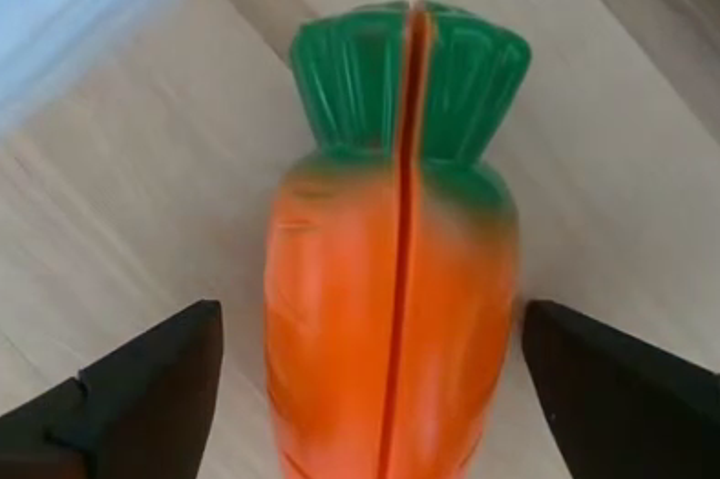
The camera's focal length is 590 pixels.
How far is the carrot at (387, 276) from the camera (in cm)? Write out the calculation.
True size ≈ 3.9 cm
Endpoints: (265, 270), (515, 284)
Size in pixels = √((515 - 265)² + (284 - 270)²) = 250 px
Distance from the camera = focal length × true size / size in pixels = 590 × 3.9 / 250 = 9.2 cm
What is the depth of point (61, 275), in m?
0.123
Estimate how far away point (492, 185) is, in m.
0.091
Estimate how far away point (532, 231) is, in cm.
11.1
